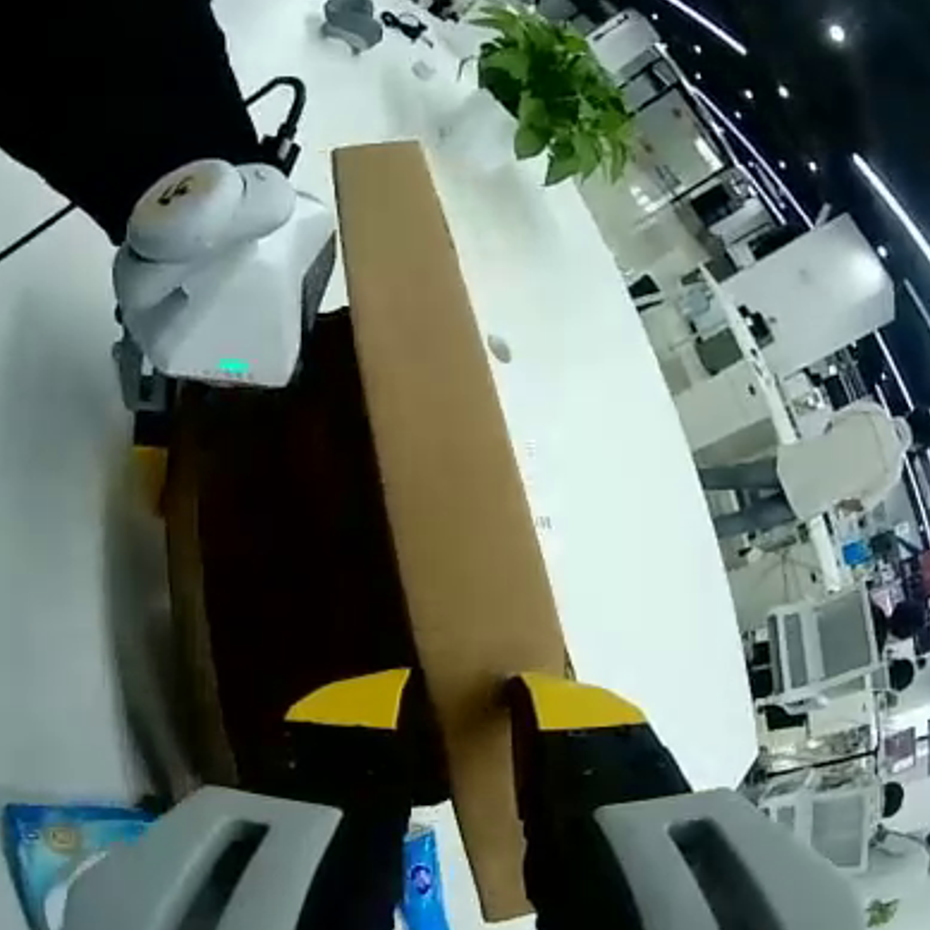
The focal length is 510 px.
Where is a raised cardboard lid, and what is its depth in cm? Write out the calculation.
Pixel: (448, 512)
Edges: (392, 542), (531, 507)
Span in the image = sqrt((531 - 392)^2 + (542 - 507)^2) = 143 px
Actual span: about 3.5 cm
Depth = focal length * actual span / span in the image = 510 * 3.5 / 143 = 12.5 cm
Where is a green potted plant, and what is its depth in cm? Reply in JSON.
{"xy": [553, 87], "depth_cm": 61.6}
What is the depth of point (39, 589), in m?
0.192
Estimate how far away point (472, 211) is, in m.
0.699
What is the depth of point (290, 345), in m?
0.162
